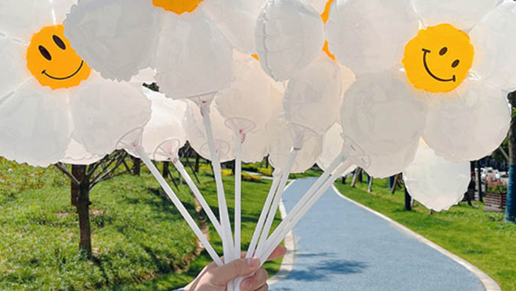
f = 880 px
The estimated width of the white plastic balloon stick at 218,183 is 0.01 meters.
